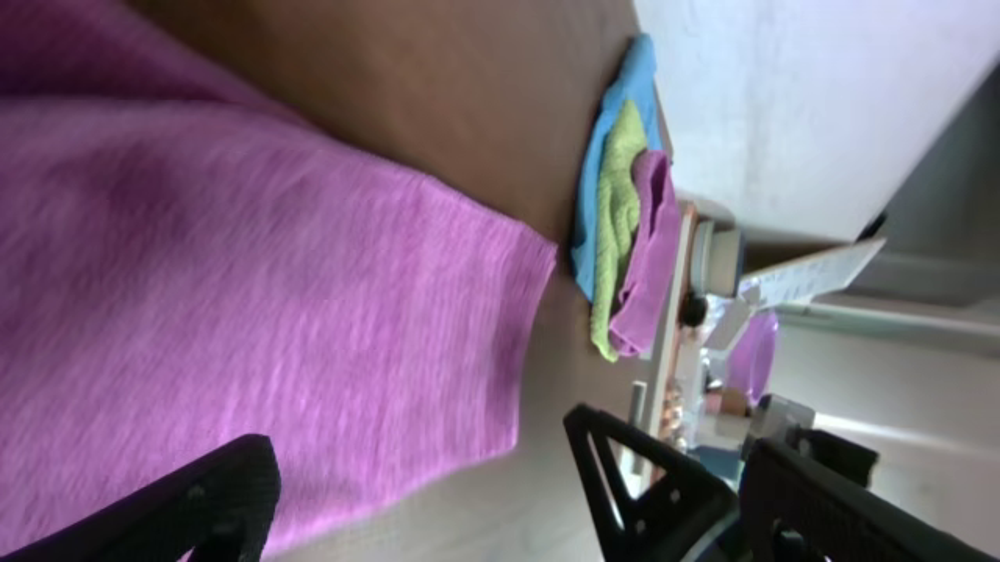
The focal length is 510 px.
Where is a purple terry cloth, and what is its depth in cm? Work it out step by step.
Pixel: (644, 291)
Opposite edges: (633, 354), (663, 152)
Size in pixels = √((663 - 633)² + (354 - 152)²) = 204 px
Real size ≈ 23.1 cm
Depth = focal length × real size / size in pixels = 510 × 23.1 / 204 = 57.8 cm
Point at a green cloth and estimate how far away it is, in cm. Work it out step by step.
Pixel: (627, 138)
Opposite edges: (602, 355), (628, 101)
Size in pixels = √((628 - 602)² + (355 - 101)²) = 255 px
Real size ≈ 26.9 cm
Depth = focal length × real size / size in pixels = 510 × 26.9 / 255 = 53.8 cm
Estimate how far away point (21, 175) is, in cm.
10.9
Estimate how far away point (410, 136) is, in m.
0.234
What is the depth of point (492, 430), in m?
0.334
